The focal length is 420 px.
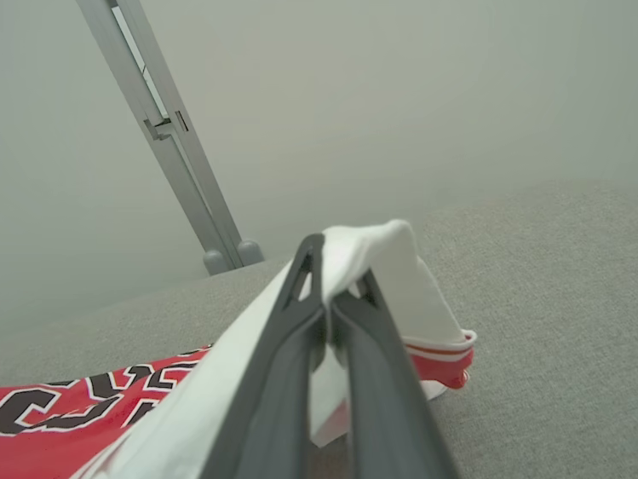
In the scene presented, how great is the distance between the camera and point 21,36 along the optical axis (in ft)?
1.88

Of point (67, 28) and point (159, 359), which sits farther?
point (67, 28)

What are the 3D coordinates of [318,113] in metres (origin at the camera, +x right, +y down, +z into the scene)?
(-0.001, -0.206, 0.676)

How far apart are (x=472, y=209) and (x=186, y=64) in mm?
463

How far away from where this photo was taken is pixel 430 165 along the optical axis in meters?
0.74

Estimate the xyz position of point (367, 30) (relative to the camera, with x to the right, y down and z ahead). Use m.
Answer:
(0.074, -0.317, 0.616)

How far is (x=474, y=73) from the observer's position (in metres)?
0.67

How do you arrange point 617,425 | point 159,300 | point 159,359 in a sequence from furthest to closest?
point 159,300 → point 159,359 → point 617,425

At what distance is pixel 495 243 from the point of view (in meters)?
0.41

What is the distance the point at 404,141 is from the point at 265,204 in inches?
10.60

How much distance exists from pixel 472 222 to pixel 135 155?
1.764 feet

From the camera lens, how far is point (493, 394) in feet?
0.92

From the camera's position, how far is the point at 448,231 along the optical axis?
0.44 m

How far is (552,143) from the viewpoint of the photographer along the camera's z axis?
744 mm

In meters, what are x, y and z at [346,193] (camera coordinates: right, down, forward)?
(0.049, -0.083, 0.759)

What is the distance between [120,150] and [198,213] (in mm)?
167

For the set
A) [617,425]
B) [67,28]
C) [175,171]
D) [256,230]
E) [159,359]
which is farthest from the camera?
[256,230]

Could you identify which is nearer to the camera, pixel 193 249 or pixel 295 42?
pixel 295 42

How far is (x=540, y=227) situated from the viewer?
413mm

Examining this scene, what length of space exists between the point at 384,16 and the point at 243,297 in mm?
465

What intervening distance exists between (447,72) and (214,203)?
0.45m

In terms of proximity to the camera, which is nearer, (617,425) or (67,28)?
(617,425)

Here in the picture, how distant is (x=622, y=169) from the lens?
2.574 ft
